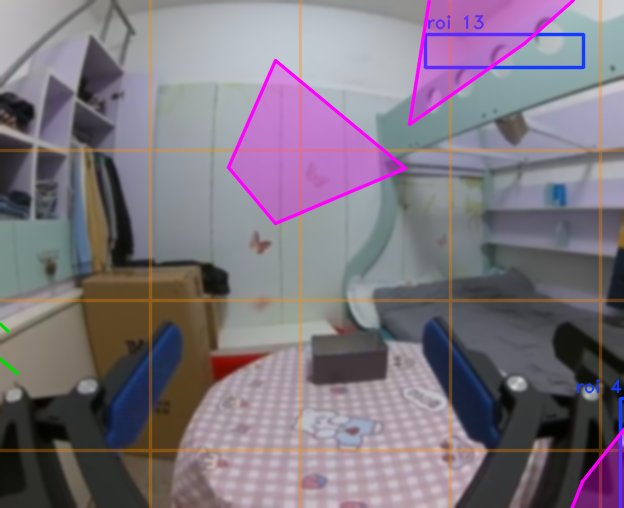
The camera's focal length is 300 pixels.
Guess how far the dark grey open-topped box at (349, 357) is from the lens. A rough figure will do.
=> 0.5 m
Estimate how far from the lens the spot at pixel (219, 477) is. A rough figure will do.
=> 0.3 m
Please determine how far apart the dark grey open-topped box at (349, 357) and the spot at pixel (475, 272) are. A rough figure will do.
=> 1.9 m
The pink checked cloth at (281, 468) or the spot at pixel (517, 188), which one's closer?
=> The pink checked cloth at (281, 468)
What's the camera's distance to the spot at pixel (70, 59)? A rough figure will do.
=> 0.8 m
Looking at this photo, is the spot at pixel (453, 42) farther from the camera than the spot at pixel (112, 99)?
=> Yep
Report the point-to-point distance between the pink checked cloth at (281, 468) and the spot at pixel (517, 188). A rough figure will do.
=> 2.1 m
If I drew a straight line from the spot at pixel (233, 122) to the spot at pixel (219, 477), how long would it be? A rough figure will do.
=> 1.7 m
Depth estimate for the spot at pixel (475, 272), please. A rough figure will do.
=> 2.0 m
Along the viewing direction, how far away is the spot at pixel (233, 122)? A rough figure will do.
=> 1.6 m
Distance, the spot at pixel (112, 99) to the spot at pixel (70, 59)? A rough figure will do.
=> 0.5 m
